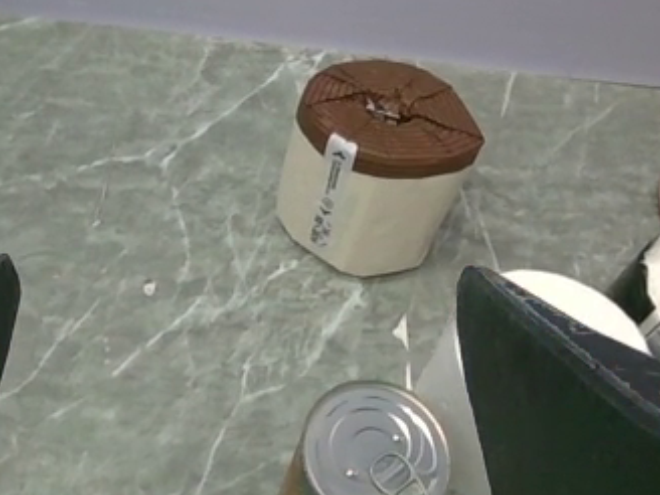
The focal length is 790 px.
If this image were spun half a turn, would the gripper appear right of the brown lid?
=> yes
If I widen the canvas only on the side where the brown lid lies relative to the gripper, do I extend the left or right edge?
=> right
